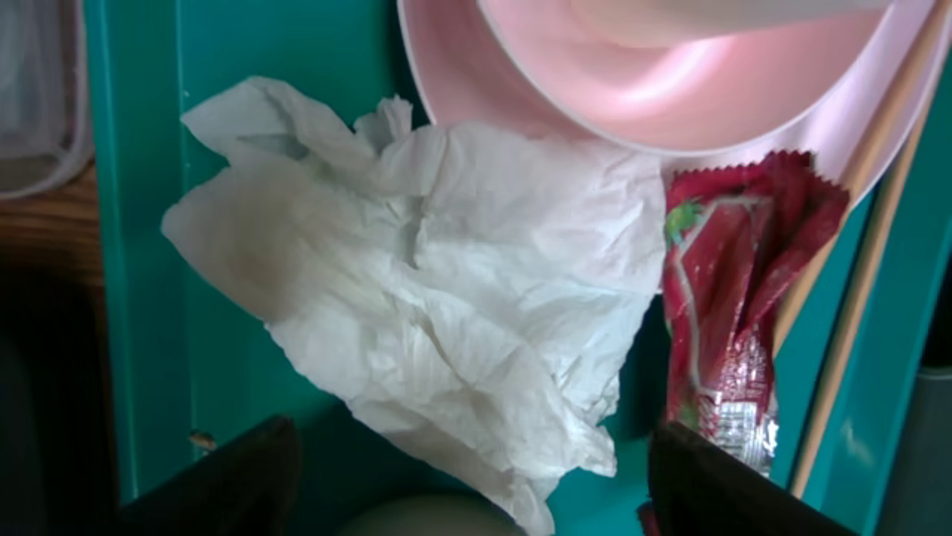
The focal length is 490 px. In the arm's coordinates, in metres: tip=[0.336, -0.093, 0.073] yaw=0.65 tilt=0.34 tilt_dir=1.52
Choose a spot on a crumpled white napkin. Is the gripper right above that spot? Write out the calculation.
Crumpled white napkin: at (432, 283)
Where the gripper would land: (435, 347)
Gap right in the picture ≈ 0.000 m
Gap up in the picture ≈ 0.019 m
Picture right, in the arm's axes = (cos(yaw), sin(yaw)) = (cos(0.65), sin(0.65)) = (0.796, 0.605)
Picture up, in the arm's axes = (-sin(yaw), cos(yaw)) = (-0.605, 0.796)
Move = gap right * picture right + gap up * picture up = 0.000 * (0.796, 0.605) + 0.019 * (-0.605, 0.796) = (-0.011, 0.015) m
Goal = tip + move = (0.336, -0.093) + (-0.011, 0.015) = (0.325, -0.078) m
Length of the move = sqrt((-0.011)^2 + 0.015^2) = 0.019 m
Lined up (within 0.02 m)? 0.019 < 0.02, so yes
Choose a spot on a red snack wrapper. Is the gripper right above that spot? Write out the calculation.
Red snack wrapper: at (728, 298)
Where the gripper would land: (435, 347)
Gap right in the picture ≈ 0.086 m
Gap up in the picture ≈ 0.016 m
Picture right, in the arm's axes = (cos(yaw), sin(yaw)) = (cos(0.65), sin(0.65)) = (0.796, 0.605)
Picture up, in the arm's axes = (-sin(yaw), cos(yaw)) = (-0.605, 0.796)
Move = gap right * picture right + gap up * picture up = 0.086 * (0.796, 0.605) + 0.016 * (-0.605, 0.796) = (0.059, 0.065) m
Goal = tip + move = (0.336, -0.093) + (0.059, 0.065) = (0.395, -0.028) m
Length of the move = sqrt(0.059^2 + 0.065^2) = 0.088 m
Lined up (within 0.02 m)? 0.088 >= 0.02, so no
